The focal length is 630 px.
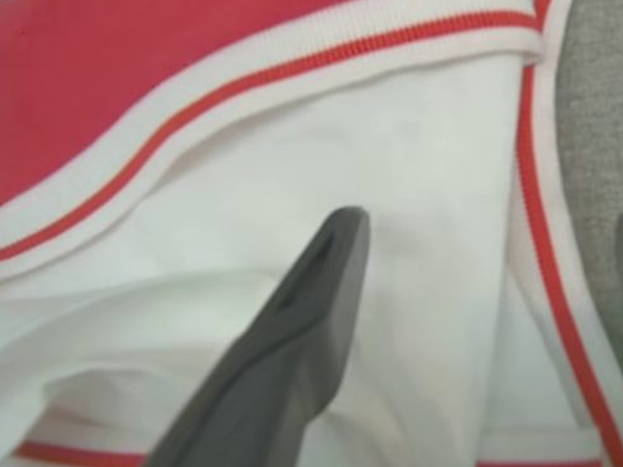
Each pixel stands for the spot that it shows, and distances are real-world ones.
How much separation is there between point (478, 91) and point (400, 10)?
0.022 meters

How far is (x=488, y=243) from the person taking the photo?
108 mm

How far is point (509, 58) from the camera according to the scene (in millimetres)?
111

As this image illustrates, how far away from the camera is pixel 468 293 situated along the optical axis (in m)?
0.108

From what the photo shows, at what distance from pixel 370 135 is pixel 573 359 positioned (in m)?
0.057

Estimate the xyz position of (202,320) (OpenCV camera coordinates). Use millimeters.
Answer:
(-19, 16, 127)

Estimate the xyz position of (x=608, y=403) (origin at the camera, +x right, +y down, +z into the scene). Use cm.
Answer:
(5.0, 3.0, 10.1)

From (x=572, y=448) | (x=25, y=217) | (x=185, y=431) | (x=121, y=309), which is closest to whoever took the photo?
(x=185, y=431)

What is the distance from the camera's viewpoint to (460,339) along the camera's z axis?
10.7 cm

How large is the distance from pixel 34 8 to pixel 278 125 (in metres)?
0.078

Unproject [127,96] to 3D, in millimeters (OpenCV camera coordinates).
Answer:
(-38, -29, 148)

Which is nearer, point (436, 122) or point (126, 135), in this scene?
point (436, 122)

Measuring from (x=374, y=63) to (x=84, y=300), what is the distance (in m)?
0.070

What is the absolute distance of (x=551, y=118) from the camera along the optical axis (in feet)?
0.367

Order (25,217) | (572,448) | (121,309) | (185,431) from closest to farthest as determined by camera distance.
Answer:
(185,431), (572,448), (121,309), (25,217)

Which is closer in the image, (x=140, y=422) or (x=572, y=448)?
(x=572, y=448)

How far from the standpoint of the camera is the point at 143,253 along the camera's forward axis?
13.9 cm

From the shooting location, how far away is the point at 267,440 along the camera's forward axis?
74mm

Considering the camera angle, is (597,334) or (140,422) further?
(140,422)

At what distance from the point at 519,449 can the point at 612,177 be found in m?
0.053

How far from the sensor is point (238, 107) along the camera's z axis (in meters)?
0.131

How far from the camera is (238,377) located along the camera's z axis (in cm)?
7.9
